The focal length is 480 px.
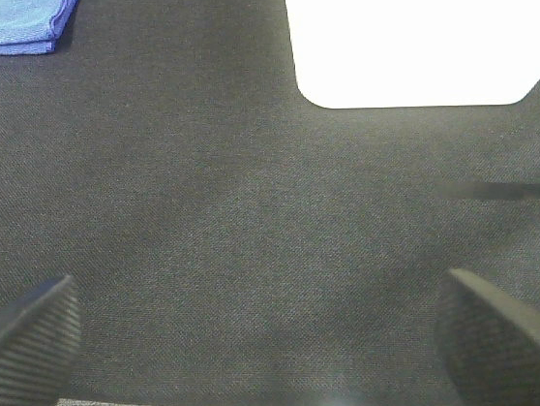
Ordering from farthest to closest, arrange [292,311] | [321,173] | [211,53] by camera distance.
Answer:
[211,53]
[321,173]
[292,311]

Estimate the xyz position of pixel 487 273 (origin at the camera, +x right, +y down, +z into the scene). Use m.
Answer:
(0.156, 0.050, 0.358)

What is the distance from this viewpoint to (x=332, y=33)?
1.170ft

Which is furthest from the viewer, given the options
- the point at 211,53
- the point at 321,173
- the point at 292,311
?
the point at 211,53

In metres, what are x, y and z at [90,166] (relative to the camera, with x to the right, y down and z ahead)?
(-0.148, -0.030, 0.397)

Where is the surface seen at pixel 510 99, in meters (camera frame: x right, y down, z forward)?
(0.212, -0.092, 0.434)

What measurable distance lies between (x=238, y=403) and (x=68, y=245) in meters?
0.17

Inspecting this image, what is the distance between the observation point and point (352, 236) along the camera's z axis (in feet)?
1.21

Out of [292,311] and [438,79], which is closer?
[292,311]

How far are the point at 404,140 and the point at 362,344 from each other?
181 millimetres

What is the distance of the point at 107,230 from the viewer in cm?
36.7

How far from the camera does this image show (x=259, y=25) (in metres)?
0.49

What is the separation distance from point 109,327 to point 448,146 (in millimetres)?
303

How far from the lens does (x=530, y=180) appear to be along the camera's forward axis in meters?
0.40

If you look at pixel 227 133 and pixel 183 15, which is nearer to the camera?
pixel 227 133

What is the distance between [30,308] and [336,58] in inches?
13.12

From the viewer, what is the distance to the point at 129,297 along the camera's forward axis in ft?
1.12

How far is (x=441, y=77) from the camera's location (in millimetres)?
405

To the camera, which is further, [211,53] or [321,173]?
[211,53]

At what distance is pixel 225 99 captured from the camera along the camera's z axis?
17.26 inches

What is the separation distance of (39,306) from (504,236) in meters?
0.36

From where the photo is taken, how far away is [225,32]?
0.48 metres

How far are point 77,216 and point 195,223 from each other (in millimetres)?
91
